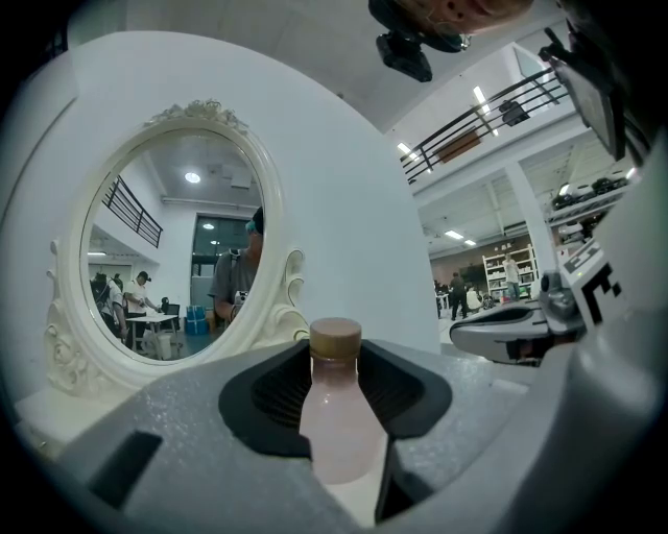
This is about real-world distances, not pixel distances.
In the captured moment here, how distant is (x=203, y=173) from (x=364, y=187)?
54.2 centimetres

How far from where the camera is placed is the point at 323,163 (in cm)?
48.3

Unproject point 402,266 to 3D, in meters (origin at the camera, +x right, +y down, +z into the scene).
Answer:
(0.278, 0.007, 0.608)

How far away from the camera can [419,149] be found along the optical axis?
280.6cm

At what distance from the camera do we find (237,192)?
342 millimetres

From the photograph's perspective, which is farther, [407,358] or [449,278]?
[449,278]

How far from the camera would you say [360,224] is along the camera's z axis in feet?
1.717

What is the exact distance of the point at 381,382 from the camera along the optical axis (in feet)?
0.266

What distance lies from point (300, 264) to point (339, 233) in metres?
0.172

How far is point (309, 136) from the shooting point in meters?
0.474

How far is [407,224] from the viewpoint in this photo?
0.710m

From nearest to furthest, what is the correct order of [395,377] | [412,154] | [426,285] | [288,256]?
[395,377] < [288,256] < [426,285] < [412,154]

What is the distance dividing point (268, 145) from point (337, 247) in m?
0.370

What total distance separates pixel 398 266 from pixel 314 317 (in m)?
0.392

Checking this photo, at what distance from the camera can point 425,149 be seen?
2662 mm

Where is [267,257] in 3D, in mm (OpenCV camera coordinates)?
(-133, -15, 302)

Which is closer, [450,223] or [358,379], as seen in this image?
[358,379]

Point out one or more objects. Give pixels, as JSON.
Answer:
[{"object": "small pink bottle", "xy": [337, 417]}]
